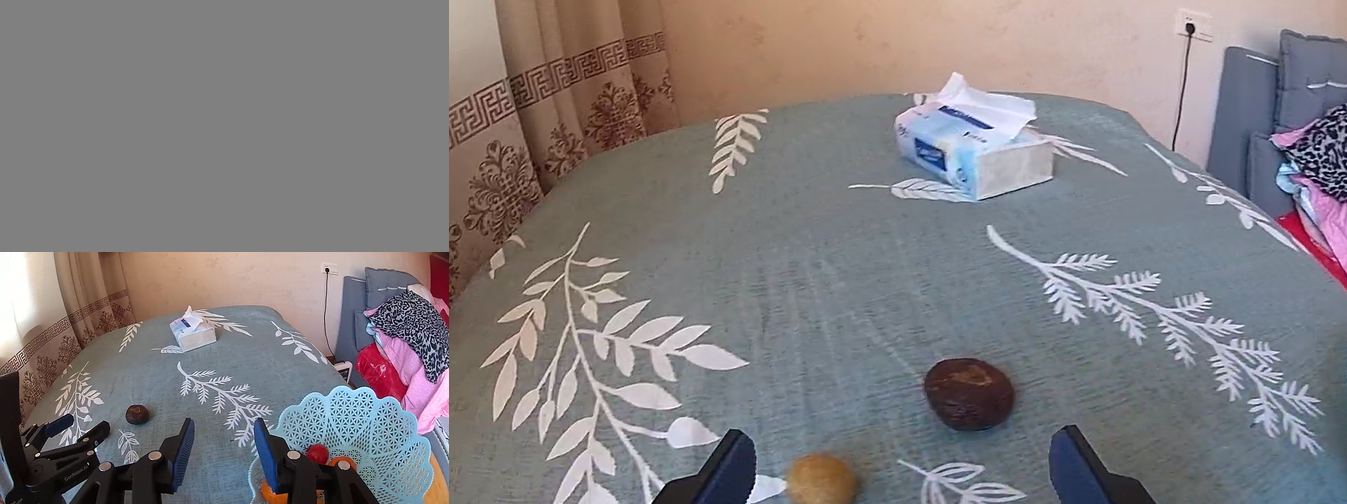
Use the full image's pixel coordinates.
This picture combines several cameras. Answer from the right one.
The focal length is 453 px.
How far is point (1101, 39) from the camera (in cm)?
103.2
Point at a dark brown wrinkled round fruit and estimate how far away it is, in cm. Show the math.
Position in the image: (969, 394)
Edge pixels: (925, 394), (1014, 394)
Apparent size = 1014 - 925 = 89 px
True size ≈ 4.1 cm
Distance from the camera = focal length × true size / apparent size = 453 × 4.1 / 89 = 20.9 cm
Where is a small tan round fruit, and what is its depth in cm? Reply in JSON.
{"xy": [823, 484], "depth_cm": 16.3}
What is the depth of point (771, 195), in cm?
37.7
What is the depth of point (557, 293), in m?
0.28
